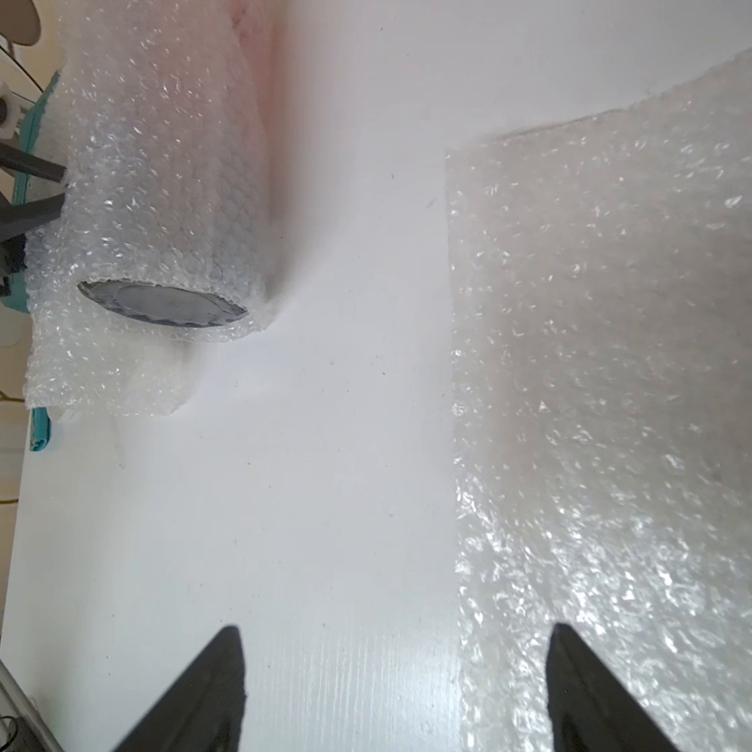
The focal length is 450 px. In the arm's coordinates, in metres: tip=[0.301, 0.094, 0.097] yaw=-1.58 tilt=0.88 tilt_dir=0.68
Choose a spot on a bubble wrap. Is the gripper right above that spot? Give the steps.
Bubble wrap: at (150, 127)
Spot straight below the gripper: (540, 583)
Gap right in the image ≈ -0.166 m
Gap up in the image ≈ 0.205 m
Image right, in the arm's axes = (cos(yaw), sin(yaw)) = (cos(-1.58), sin(-1.58)) = (-0.009, -1.000)
Image up, in the arm's axes = (-sin(yaw), cos(yaw)) = (1.000, -0.009)
Move = gap right × image right + gap up × image up = -0.166 × (-0.009, -1.000) + 0.205 × (1.000, -0.009) = (0.206, 0.164) m
Target = tip + move = (0.301, 0.094) + (0.206, 0.164) = (0.507, 0.258) m
Distance to move = √(0.206² + 0.164²) = 0.263 m
Lined up (within 0.02 m)? 0.263 ≥ 0.02, so no
